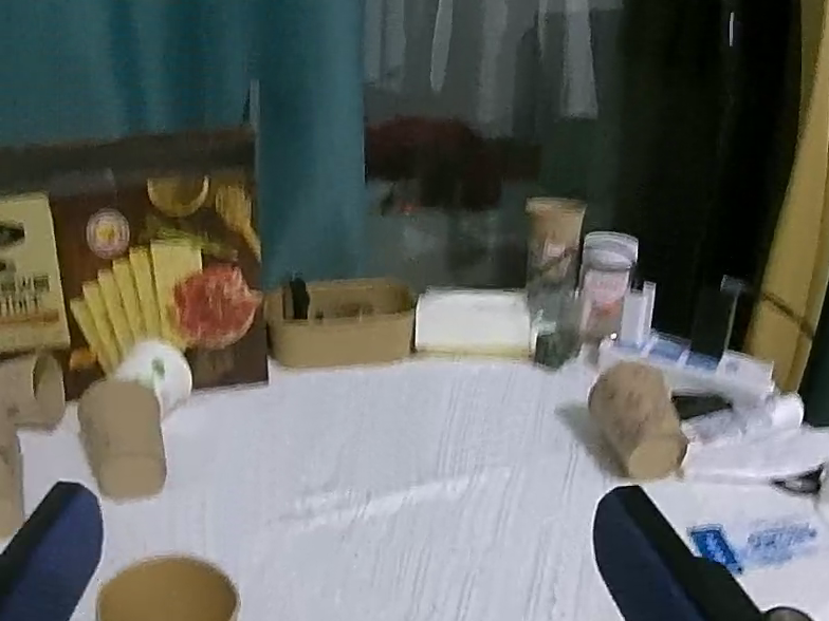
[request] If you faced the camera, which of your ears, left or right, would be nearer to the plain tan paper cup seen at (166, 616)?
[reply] Right.
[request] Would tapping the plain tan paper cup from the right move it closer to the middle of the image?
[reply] No.
